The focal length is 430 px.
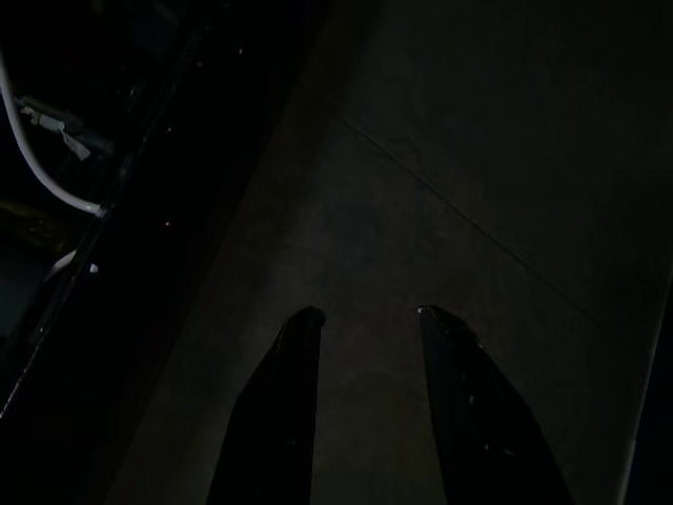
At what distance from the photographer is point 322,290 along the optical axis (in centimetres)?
38.3

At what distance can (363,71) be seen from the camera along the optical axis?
15.82 inches

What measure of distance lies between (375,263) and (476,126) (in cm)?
19.9

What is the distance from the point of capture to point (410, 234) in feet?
1.41

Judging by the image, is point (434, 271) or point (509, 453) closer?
point (509, 453)

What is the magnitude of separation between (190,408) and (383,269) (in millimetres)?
207

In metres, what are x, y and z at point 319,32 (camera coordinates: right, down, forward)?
(-0.021, -0.199, 0.380)

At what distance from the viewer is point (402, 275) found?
0.42 meters

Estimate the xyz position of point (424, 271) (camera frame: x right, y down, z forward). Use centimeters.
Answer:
(8.4, 1.9, 43.7)

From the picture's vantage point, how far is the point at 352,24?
0.40 metres

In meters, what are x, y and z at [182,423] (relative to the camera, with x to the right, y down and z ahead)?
(-0.125, 0.133, 0.330)

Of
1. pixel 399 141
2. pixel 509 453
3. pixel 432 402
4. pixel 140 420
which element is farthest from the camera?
pixel 399 141

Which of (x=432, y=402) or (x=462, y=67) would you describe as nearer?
(x=432, y=402)

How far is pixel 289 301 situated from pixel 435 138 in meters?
0.23

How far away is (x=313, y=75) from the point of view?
1.242 ft

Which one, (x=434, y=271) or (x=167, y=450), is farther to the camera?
(x=434, y=271)

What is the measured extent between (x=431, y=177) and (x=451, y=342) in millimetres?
372

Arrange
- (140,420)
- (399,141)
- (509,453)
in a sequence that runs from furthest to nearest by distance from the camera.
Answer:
1. (399,141)
2. (140,420)
3. (509,453)

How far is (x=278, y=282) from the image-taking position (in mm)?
364

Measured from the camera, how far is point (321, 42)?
0.38 meters

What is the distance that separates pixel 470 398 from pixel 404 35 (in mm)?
426

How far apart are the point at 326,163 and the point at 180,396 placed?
0.753 ft

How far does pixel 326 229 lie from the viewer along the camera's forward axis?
1.263ft
